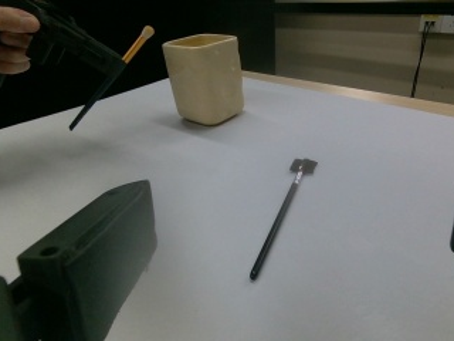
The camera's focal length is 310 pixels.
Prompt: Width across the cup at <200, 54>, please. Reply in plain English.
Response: The true width of the cup at <200, 54> is 9.7 cm.

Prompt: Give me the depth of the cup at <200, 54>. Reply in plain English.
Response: In camera coordinates, the cup at <200, 54> has a depth of 38.3 cm.

